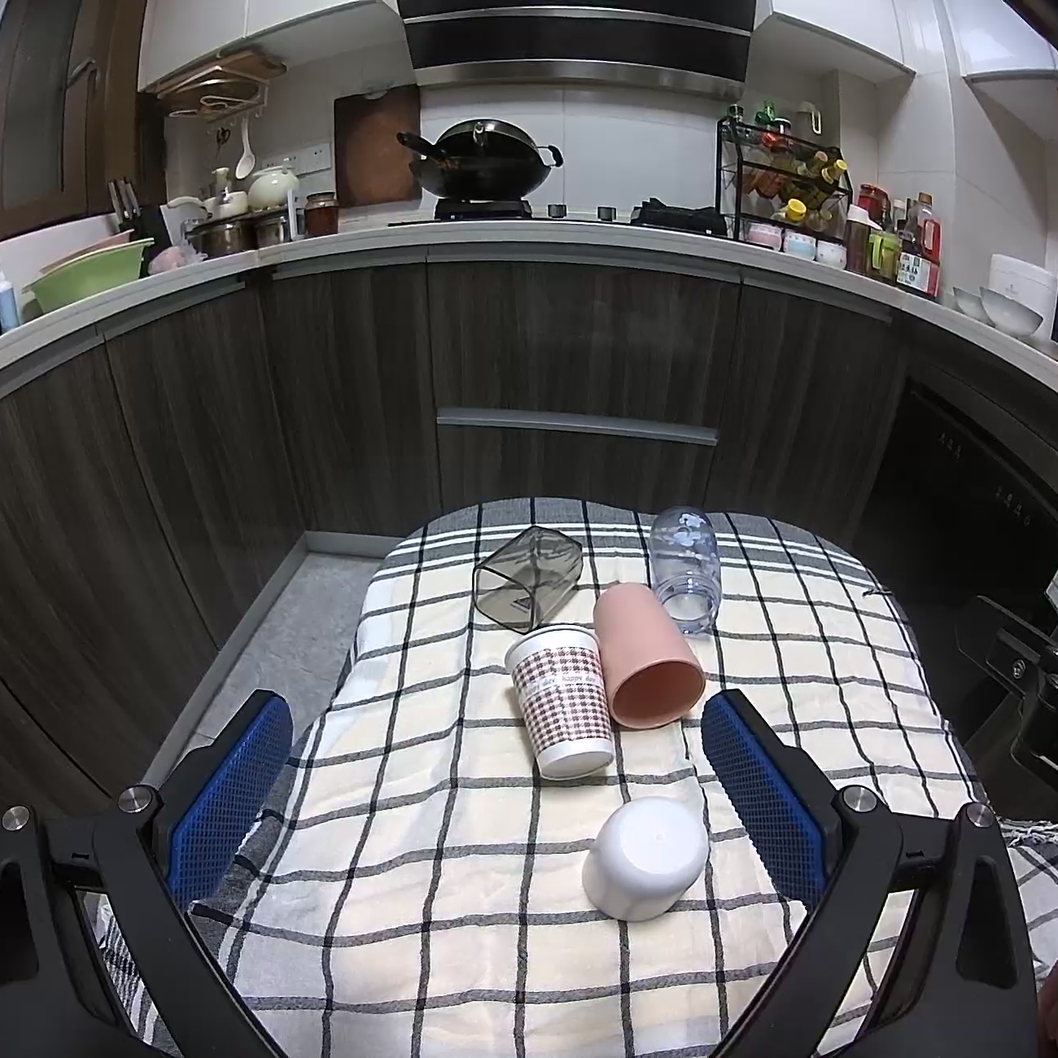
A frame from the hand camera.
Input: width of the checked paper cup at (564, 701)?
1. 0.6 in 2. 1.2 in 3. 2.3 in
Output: 3.
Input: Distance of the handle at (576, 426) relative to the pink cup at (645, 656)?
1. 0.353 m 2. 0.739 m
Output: 2.
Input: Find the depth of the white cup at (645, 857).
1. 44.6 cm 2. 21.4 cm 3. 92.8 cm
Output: 2.
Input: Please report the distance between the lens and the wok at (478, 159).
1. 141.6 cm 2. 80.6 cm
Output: 2.
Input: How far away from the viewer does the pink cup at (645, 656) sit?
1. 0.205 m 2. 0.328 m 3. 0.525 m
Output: 2.
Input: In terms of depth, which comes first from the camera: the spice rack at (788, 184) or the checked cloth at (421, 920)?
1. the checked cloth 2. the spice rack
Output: 1.
